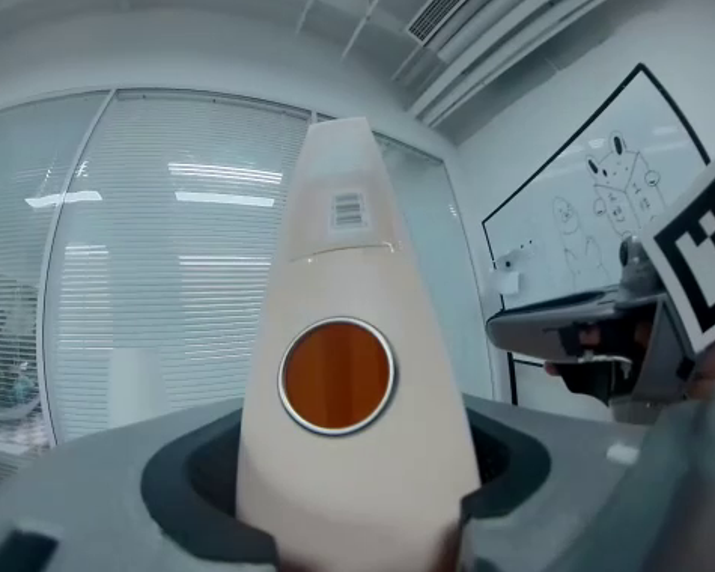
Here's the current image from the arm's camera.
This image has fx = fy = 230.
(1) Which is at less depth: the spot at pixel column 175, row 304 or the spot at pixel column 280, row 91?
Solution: the spot at pixel column 175, row 304
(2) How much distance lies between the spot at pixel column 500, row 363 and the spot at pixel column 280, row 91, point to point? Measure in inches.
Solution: around 84.6 inches
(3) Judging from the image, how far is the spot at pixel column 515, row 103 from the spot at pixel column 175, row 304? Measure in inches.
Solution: around 97.2 inches
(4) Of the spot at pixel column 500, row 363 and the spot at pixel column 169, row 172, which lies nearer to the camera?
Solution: the spot at pixel column 169, row 172
